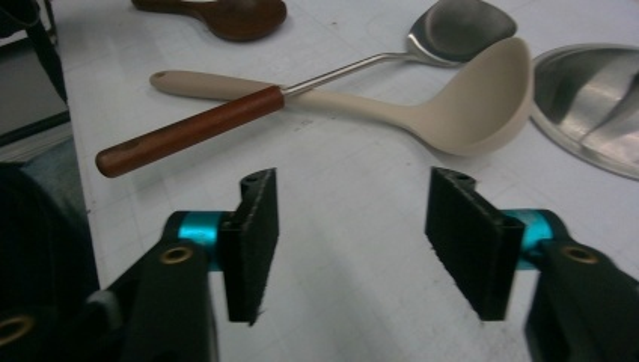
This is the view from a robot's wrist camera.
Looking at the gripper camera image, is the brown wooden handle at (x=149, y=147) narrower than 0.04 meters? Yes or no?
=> Yes
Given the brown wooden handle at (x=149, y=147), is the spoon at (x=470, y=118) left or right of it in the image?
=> Right
